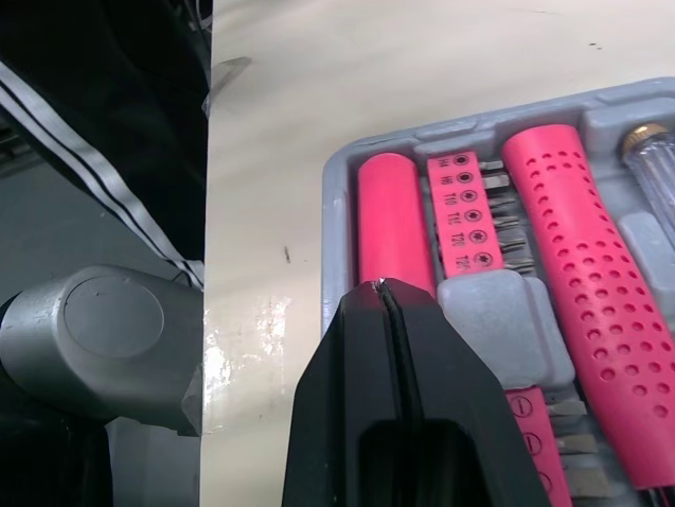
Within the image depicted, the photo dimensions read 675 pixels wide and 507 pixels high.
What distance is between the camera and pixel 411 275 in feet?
0.364

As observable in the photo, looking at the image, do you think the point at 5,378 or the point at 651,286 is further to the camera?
the point at 5,378

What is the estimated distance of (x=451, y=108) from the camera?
0.170 m

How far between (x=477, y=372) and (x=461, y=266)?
0.056 m

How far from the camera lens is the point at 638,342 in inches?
3.66

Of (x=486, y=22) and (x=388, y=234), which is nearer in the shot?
(x=388, y=234)

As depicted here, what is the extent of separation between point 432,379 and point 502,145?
101 mm

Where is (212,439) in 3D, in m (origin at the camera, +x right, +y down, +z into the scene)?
(-0.037, 0.055, 0.121)

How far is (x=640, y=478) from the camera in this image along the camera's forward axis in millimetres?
85

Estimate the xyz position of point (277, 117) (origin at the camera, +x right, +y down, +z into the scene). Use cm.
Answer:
(-2.9, -6.5, 19.9)

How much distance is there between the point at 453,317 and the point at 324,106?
127 mm

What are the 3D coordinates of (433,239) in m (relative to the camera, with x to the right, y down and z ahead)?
(0.030, -0.004, 0.128)

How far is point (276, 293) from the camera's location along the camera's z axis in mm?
143

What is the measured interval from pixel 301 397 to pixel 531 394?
0.060 metres

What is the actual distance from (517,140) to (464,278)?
0.168ft

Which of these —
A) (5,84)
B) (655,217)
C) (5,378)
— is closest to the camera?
(655,217)

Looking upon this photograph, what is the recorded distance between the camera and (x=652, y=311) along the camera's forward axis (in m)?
0.097

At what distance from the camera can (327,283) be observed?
11.8cm

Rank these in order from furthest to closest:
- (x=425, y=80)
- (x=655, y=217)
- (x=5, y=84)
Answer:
(x=5, y=84) > (x=425, y=80) > (x=655, y=217)

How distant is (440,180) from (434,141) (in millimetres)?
14

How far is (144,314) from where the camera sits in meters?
0.247

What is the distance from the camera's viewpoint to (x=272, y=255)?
0.500 feet

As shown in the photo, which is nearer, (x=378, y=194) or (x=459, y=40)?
(x=378, y=194)
